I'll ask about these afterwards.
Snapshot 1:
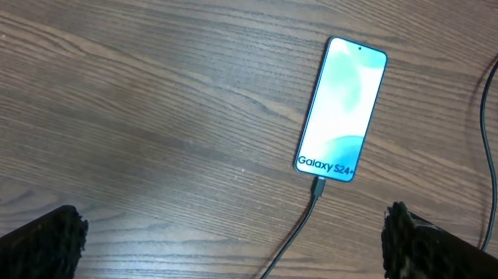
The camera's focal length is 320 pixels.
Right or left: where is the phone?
right
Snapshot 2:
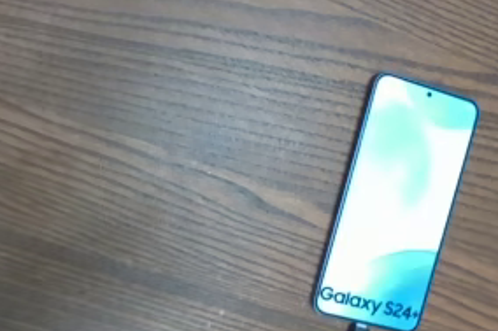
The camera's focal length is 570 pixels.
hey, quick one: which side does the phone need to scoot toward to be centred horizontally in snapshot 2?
left
